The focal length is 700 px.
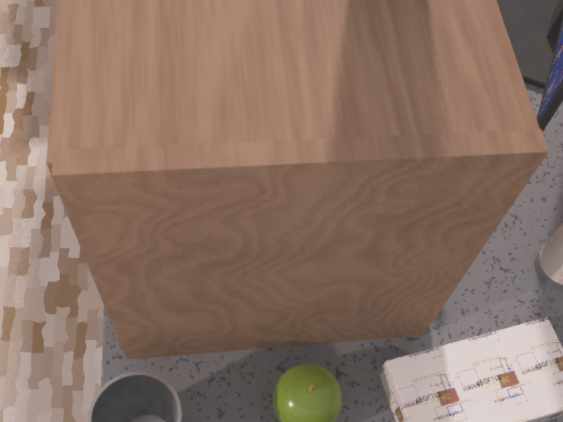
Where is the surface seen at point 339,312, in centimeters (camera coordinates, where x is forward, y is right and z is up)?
(64.7, 5.4, -9.4)

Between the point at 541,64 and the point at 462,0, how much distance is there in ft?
1.528

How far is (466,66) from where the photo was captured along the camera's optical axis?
474 millimetres

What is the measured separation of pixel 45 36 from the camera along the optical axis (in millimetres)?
2041

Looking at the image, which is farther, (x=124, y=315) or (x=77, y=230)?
(x=124, y=315)

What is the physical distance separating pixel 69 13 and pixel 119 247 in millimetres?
160

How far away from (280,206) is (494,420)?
1.096 ft

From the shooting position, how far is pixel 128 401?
0.632 meters

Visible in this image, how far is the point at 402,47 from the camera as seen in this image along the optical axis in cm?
47.9

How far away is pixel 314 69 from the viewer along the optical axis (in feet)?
1.522

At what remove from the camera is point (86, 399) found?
1530 mm

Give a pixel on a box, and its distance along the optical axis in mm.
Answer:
(480,388), 662 mm

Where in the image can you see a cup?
(135, 420)

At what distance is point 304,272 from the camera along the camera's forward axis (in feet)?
1.842

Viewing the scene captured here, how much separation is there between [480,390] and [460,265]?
153mm

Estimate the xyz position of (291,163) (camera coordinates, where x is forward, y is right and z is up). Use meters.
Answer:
(0.425, 0.006, 0.028)

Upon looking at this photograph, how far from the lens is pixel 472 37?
48.8 cm
